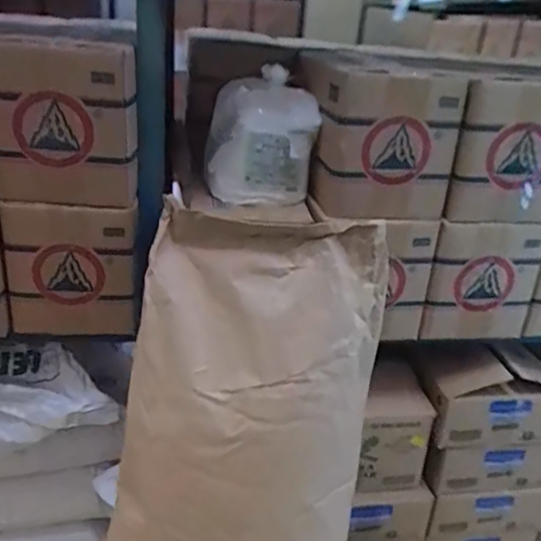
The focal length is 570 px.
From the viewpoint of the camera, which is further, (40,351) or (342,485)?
(40,351)

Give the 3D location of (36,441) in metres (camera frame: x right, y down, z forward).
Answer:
(-0.501, 0.366, 1.211)

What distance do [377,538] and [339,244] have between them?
30.20 inches

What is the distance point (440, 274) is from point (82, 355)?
850mm

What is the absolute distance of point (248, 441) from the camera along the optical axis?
0.901m

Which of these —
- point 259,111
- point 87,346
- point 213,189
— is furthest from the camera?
point 87,346

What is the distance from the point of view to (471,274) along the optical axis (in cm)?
112.9

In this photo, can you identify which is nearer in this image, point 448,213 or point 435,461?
point 448,213

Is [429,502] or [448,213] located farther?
[429,502]

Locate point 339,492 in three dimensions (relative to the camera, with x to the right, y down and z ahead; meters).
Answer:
(0.112, 0.363, 0.924)

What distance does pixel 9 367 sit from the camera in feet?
4.099

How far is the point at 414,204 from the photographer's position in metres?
1.061

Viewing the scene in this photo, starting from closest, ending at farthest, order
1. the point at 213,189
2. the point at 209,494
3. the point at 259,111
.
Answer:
the point at 209,494 < the point at 259,111 < the point at 213,189

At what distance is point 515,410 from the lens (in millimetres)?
1218

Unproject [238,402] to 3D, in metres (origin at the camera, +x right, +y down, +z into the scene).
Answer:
(-0.052, 0.211, 0.908)

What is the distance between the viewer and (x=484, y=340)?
1.191 metres

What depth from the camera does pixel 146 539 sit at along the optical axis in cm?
92.7

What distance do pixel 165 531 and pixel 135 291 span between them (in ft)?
1.385

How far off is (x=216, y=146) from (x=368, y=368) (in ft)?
1.742

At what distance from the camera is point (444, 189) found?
105.9 cm

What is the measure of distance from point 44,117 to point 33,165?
12.5 centimetres

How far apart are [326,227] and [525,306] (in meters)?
0.508

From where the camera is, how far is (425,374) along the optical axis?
1.190 metres
